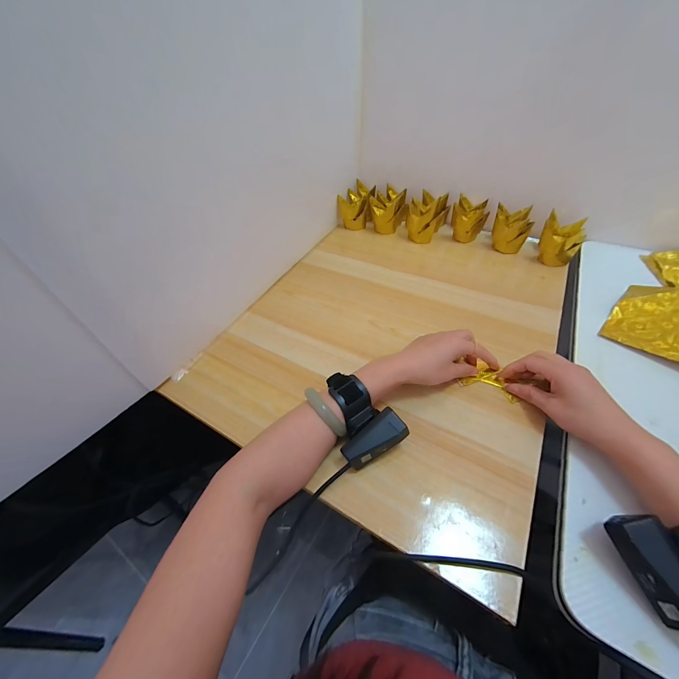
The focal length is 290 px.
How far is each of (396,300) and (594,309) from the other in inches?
11.50

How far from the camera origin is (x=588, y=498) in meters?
0.28

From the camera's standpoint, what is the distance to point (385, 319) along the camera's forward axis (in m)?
0.46

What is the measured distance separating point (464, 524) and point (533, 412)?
0.514 feet

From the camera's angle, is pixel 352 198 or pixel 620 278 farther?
pixel 352 198

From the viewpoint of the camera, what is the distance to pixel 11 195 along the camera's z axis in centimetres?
23.8

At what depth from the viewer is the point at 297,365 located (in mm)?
422

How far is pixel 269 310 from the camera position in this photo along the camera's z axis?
50.3 cm

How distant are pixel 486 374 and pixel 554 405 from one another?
8.3cm

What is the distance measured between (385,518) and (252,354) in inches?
10.91

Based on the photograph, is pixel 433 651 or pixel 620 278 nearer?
pixel 433 651

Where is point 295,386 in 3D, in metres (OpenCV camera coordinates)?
(-0.062, 0.064, 0.400)

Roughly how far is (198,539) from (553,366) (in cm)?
37.2

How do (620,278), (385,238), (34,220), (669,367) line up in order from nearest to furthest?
1. (34,220)
2. (669,367)
3. (620,278)
4. (385,238)

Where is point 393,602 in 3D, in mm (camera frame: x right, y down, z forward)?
(59, 294, 328)

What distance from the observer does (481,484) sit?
30.1cm

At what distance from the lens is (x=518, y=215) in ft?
1.83

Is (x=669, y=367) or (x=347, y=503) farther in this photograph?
(x=669, y=367)

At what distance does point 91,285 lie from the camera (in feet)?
1.02

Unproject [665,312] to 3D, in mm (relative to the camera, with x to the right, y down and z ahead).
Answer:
(450, -38, 408)

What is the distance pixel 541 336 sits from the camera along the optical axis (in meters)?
0.42

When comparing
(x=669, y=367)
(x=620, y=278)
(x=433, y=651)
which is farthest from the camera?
(x=620, y=278)

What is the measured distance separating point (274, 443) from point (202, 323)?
11.76 inches
